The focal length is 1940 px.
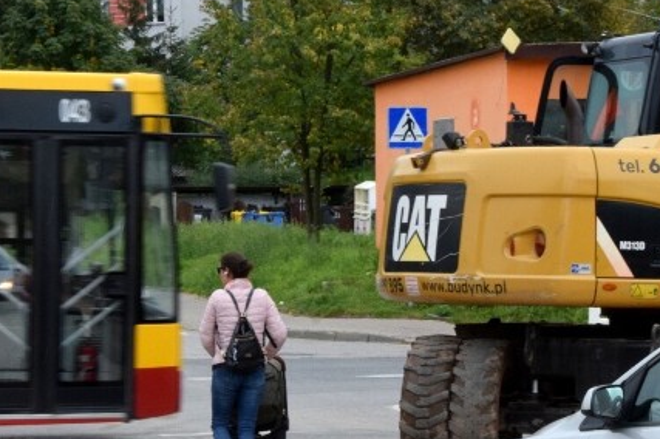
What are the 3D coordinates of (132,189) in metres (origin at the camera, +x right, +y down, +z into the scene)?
(-1.57, -0.24, 15.46)

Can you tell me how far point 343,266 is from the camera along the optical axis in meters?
36.4

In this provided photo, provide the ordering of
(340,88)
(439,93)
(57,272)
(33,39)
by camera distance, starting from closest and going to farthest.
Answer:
(57,272) < (439,93) < (340,88) < (33,39)

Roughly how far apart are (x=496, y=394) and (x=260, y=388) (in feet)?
5.13

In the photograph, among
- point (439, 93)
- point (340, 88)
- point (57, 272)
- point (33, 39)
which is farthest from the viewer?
point (33, 39)

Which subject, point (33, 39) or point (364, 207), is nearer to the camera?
point (364, 207)

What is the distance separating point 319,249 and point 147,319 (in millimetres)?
22552

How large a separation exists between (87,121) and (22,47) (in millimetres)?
56769

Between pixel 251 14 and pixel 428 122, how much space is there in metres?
11.3

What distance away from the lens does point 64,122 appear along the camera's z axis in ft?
50.6

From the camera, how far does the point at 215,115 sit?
158 ft

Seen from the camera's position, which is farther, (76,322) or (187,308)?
(187,308)

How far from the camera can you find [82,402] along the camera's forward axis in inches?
599

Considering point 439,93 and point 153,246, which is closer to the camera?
point 153,246

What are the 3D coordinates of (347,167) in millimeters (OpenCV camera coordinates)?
(474, -1442, 54093)

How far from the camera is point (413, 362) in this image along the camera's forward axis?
1310 cm

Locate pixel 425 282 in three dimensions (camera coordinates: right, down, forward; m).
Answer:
(0.64, 0.42, 12.94)

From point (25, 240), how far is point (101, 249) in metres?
0.60

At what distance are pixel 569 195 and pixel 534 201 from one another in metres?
0.24

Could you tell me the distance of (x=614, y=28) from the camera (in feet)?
166

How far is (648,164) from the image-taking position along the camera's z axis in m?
12.4

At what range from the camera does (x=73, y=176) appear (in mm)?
15389

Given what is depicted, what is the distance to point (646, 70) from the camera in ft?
44.7
